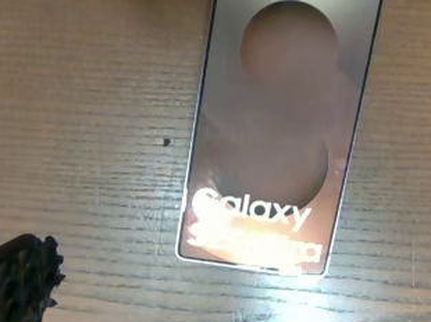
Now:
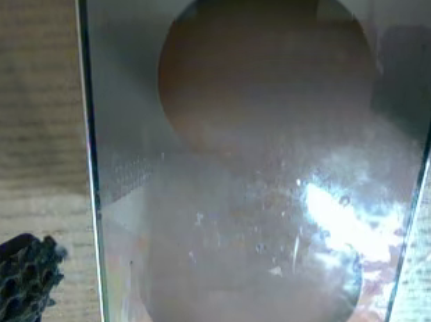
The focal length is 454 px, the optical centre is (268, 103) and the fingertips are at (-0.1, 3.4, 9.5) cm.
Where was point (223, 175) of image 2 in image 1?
[262, 99]
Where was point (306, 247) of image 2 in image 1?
[299, 143]
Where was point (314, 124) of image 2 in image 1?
[311, 72]
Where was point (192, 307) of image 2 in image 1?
[237, 174]
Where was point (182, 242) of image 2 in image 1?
[239, 132]
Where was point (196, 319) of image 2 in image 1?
[238, 182]
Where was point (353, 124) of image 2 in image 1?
[329, 74]
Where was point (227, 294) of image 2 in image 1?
[257, 167]
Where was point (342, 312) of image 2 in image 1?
[317, 186]
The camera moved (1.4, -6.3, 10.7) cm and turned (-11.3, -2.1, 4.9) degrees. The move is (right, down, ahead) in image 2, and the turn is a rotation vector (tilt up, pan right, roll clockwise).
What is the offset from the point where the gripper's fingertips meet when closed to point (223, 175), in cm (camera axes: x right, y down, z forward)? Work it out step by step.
In image 1: (262, 99)
Lens distortion: small
Corrected for the turn = (262, 99) rotated by (11.3, 2.1, -4.9) degrees = (275, 8)
Parallax in y = 8 − 175 = -167 px
Pixels from centre = 8 − 103 = -95 px
Depth = (focal length × move down − pixels from centre × move ahead) / parallax = (454 × (-6.3) − (-95) × 10.7) / (-167) = (-2860.2 − (-1016.5)) / (-167) = -1843.7 / (-167) = 11.0 cm
Right of the camera = (x − centre x) × depth / focal length = (223 − 268) × 11.0 / 454 = -1.1 cm
Down from the camera = (y − centre y) × depth / focal length = (175 − 103) × 11.0 / 454 = 1.7 cm
From the fingertips = (right, down, depth) − fingertips = (-1.1, 1.7, 11.0) − (-0.1, 3.4, 9.5) = (-1.0, -1.7, 1.5) cm
Would the fingertips close on that exact spot? no
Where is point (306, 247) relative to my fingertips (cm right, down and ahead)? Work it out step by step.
In image 1: (299, 143)
Lens distortion: small
Corrected for the turn = (299, 143) rotated by (11.3, 2.1, -4.9) degrees = (315, 50)
Parallax in y = 50 − 247 = -197 px
Pixels from centre = 50 − 103 = -53 px
Depth = (focal length × move down − pixels from centre × move ahead) / parallax = (454 × (-6.3) − (-53) × 10.7) / (-197) = (-2860.2 − (-567.1)) / (-197) = -2293.1 / (-197) = 11.6 cm
Right of the camera = (x − centre x) × depth / focal length = (306 − 268) × 11.6 / 454 = 1.0 cm
Down from the camera = (y − centre y) × depth / focal length = (247 − 103) × 11.6 / 454 = 3.7 cm
From the fingertips = (right, down, depth) − fingertips = (1.0, 3.7, 11.6) − (-0.1, 3.4, 9.5) = (1.1, 0.3, 2.1) cm
Would the fingertips close on that exact spot? no
